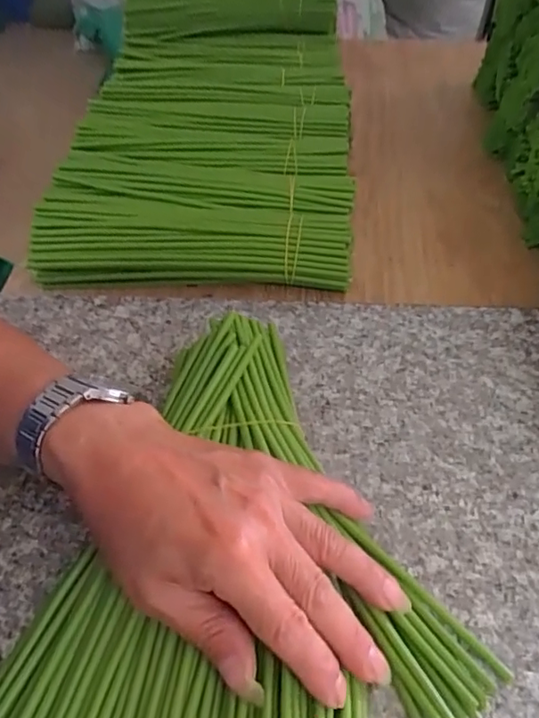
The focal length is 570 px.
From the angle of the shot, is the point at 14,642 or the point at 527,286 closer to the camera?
the point at 14,642

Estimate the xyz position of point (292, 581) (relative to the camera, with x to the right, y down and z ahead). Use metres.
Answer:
(0.011, 0.100, 0.256)

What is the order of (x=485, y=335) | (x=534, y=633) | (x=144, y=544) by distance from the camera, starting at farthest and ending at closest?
1. (x=485, y=335)
2. (x=534, y=633)
3. (x=144, y=544)

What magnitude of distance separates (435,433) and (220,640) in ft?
0.627

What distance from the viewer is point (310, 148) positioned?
1.855ft

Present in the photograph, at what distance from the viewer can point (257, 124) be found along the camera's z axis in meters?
0.572

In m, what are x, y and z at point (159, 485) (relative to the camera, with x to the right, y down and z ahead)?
(-0.050, 0.058, 0.262)

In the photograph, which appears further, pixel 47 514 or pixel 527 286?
pixel 527 286

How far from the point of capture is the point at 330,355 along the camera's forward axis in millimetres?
421

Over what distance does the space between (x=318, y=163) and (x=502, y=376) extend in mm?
264

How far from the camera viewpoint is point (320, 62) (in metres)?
0.669

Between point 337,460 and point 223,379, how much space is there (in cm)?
9.0

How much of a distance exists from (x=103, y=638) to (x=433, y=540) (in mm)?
183

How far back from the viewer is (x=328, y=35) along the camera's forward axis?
717 mm

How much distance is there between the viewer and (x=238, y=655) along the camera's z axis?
255 mm

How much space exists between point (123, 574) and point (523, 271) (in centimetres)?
41.4

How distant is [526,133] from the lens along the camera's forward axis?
0.538 meters

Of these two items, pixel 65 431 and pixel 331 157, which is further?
pixel 331 157

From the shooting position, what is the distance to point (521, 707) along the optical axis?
0.265m

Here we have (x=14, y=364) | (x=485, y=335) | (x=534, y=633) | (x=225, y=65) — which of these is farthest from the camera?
(x=225, y=65)

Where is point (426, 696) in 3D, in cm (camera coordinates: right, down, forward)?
(7.4, 16.0, 26.6)

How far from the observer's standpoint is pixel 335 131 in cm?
55.7

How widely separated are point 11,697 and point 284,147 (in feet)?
1.541
